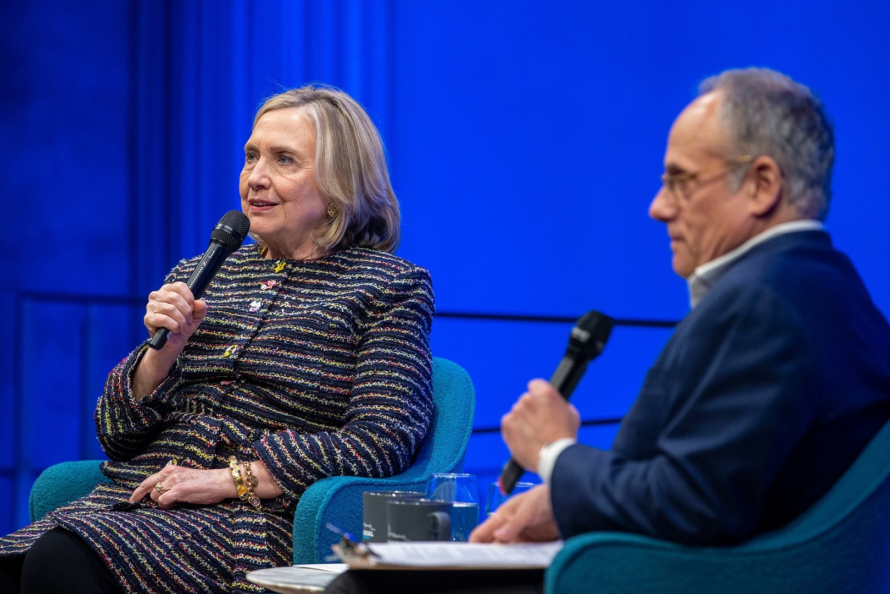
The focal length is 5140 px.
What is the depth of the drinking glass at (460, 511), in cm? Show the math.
Endpoints: (453, 472), (453, 540)
Actual size ~ 8.8 cm
Apparent size = 540 - 472 = 68 px
Depth = focal length * actual size / apparent size = 5140 * 8.8 / 68 = 665.2 cm
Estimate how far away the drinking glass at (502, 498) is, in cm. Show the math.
Endpoints: (485, 518), (535, 483)
Actual size ~ 7.9 cm
Apparent size = sqrt((535 - 485)**2 + (518 - 483)**2) = 61 px
Depth = focal length * actual size / apparent size = 5140 * 7.9 / 61 = 665.7 cm
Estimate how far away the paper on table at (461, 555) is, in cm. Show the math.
Endpoints: (335, 551), (556, 553)
Actual size ~ 27.3 cm
Apparent size = sqrt((556 - 335)**2 + (553 - 551)**2) = 221 px
Depth = focal length * actual size / apparent size = 5140 * 27.3 / 221 = 634.9 cm
